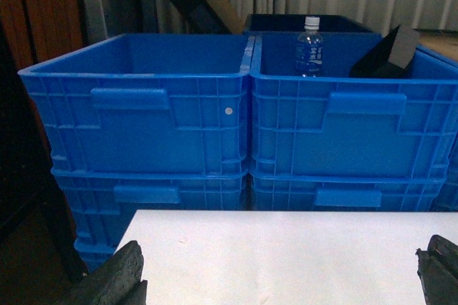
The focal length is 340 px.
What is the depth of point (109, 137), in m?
0.494
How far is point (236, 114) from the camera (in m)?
0.479
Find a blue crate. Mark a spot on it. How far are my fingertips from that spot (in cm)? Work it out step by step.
Where the fingertips would meet: pixel (285, 253), depth ≈ 10.0 cm
Blue crate: pixel (131, 103), depth ≈ 45.3 cm
Forward = object depth − fingertip depth = 45.3 − 10.0 = 35.3 cm
Right of the fingertips ≈ -17.5 cm
Down from the fingertips ≈ -12.1 cm
Straight-line distance = √(forward² + right² + down²) = √(35.3² + (-17.5)² + (-12.1)²) = 41.2 cm
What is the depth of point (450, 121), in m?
0.485
